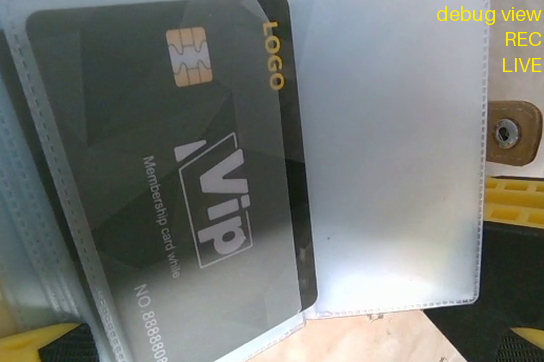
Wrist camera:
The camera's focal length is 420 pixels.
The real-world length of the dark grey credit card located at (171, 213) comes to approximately 8cm.
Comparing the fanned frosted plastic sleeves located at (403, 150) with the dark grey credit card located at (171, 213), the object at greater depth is the fanned frosted plastic sleeves.
